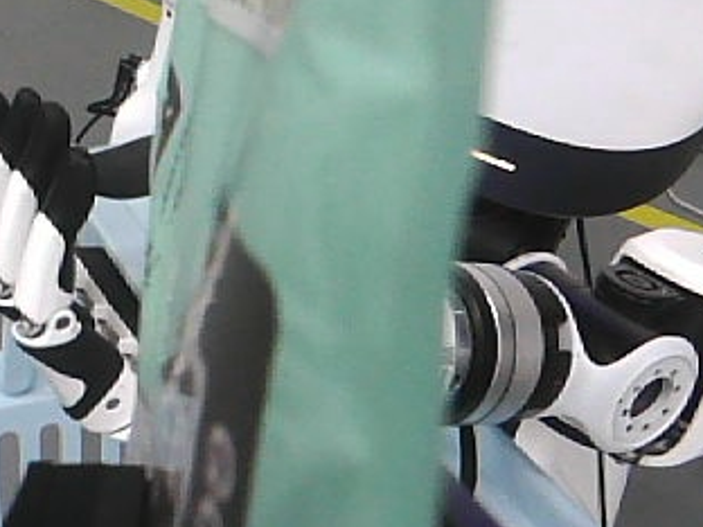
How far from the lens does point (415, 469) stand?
0.07 meters

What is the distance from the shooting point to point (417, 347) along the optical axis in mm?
68

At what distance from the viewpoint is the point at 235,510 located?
0.08 m

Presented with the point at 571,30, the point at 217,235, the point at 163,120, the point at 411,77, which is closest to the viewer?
the point at 411,77

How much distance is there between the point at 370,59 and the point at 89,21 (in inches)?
83.82

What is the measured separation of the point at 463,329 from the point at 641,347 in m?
0.07

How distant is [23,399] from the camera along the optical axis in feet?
1.45

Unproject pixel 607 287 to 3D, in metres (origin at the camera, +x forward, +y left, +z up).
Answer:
(0.473, -0.104, -0.009)

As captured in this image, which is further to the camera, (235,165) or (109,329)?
(109,329)

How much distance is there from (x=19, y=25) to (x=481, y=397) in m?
1.84

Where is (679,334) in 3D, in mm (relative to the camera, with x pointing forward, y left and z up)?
(458, -128, -28)

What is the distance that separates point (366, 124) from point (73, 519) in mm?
56

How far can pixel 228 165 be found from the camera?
0.09 m

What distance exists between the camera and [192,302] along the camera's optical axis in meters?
0.10

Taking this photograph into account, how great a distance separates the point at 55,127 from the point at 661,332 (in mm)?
250

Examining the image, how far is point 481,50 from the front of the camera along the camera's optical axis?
0.07m

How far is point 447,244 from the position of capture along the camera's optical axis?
0.225ft

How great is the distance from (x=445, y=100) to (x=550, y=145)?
2.015ft

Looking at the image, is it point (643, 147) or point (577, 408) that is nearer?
point (577, 408)

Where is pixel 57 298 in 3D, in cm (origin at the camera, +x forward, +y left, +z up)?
(41.2, 11.1, -1.3)

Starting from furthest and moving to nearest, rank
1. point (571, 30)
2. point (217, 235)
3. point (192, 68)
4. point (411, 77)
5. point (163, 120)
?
point (571, 30), point (163, 120), point (192, 68), point (217, 235), point (411, 77)

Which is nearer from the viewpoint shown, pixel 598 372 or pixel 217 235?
pixel 217 235

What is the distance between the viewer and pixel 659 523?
148.6 cm
